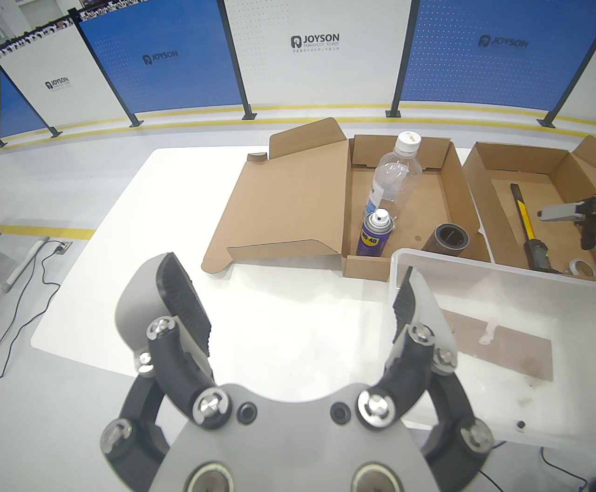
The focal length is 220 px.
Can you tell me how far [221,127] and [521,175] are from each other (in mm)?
2465

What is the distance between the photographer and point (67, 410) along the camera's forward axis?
1.000 m

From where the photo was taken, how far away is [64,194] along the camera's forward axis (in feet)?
6.630

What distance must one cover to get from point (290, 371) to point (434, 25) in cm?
251.0

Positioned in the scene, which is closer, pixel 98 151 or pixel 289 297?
pixel 289 297

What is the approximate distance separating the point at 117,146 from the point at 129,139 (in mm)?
152

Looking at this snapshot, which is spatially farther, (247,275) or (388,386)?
(247,275)

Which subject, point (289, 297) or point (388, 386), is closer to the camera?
point (388, 386)

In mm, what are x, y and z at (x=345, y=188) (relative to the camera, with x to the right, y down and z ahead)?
(97, -122, 410)

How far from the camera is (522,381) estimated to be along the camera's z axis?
28.1 centimetres

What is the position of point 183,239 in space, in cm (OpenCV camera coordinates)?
(-23.7, -3.3, 47.8)

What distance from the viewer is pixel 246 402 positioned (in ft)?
0.206

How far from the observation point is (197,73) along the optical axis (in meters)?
2.082

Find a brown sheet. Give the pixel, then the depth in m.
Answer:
(503,345), 0.307 m

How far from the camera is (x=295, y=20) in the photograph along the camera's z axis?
1658 millimetres

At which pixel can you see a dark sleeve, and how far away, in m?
(449, 237), 0.346 m

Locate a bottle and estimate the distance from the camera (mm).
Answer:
(393,177), 314 mm

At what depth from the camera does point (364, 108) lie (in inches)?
84.65

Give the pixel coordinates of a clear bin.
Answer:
[465,275]

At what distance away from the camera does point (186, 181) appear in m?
0.581

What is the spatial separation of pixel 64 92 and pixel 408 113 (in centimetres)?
387.2

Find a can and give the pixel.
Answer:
(375, 233)
